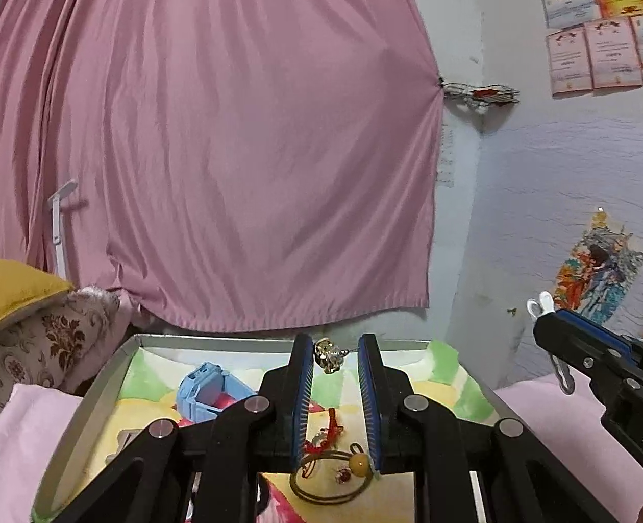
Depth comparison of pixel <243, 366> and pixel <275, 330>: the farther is pixel <275, 330>.
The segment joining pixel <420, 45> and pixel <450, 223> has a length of 78 cm.
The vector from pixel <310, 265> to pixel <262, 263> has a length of 18 cm.
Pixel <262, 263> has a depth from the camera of 116 cm.
